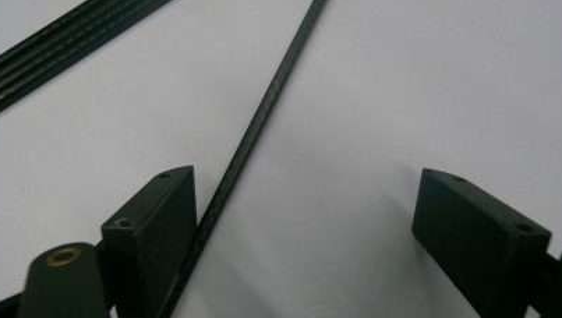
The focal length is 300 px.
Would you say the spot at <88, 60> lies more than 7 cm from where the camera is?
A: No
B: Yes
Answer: B
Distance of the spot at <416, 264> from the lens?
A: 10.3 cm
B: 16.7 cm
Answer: A
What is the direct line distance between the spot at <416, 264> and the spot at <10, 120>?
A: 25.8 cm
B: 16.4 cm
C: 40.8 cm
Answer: B
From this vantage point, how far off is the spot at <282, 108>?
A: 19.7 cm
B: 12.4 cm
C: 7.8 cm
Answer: B
